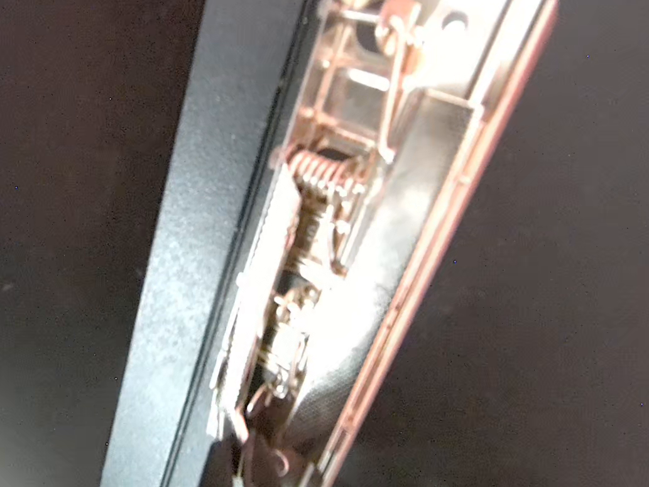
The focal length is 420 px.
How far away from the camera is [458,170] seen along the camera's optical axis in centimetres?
8.1

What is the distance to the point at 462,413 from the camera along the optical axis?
0.299 ft

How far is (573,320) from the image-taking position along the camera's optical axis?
8.3 centimetres

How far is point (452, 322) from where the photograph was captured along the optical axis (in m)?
0.087

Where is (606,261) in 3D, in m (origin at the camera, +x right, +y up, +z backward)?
(0.044, -0.002, -0.080)

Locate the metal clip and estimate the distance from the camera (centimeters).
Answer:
(365, 209), 8.5 centimeters

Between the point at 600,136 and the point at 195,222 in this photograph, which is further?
the point at 195,222

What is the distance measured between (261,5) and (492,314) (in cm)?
7.1

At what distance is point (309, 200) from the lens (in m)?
0.087

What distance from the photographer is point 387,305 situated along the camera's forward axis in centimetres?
8.9

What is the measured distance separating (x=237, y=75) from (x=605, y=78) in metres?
0.062

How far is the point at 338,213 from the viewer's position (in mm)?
87

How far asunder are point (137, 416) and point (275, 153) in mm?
80

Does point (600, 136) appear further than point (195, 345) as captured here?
No

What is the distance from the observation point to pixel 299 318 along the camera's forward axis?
0.307 ft

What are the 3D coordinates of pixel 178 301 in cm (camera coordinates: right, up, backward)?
(-3.7, -1.4, -10.2)
